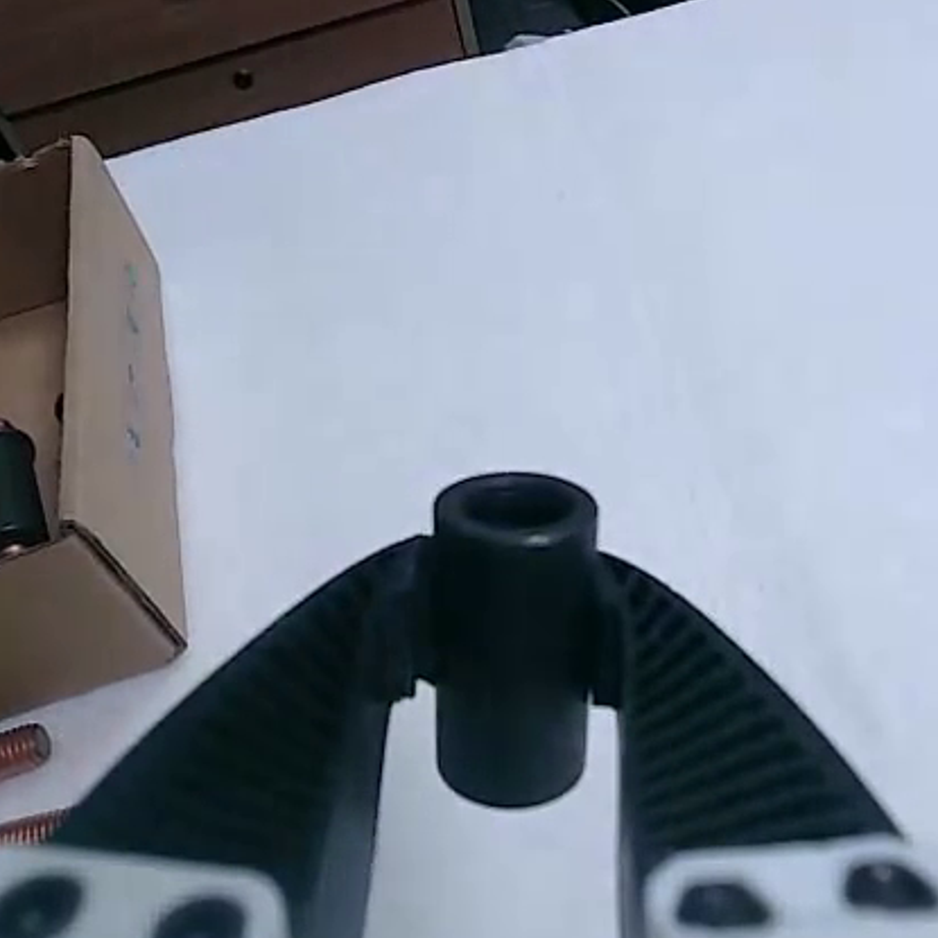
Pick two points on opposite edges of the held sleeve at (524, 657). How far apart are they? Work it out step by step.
Physical size ≈ 4.1 cm
Edges: (518, 808), (532, 474)
Apparent size = √((532 - 518)² + (808 - 474)²) = 334 px
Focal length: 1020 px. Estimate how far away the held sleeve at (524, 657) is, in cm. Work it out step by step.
Depth = focal length × physical size / apparent size = 1020 × 4.1 / 334 = 12.5 cm
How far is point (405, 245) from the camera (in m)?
0.302
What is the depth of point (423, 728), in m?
0.208
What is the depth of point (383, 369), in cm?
27.2
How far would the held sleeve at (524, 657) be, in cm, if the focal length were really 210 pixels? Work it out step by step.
Depth = focal length × physical size / apparent size = 210 × 4.1 / 334 = 2.6 cm
